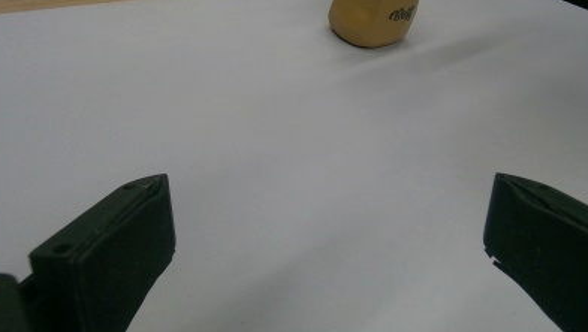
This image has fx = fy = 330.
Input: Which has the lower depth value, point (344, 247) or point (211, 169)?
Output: point (344, 247)
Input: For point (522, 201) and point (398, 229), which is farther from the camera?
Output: point (398, 229)
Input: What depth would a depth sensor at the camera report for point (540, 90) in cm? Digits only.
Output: 29.7
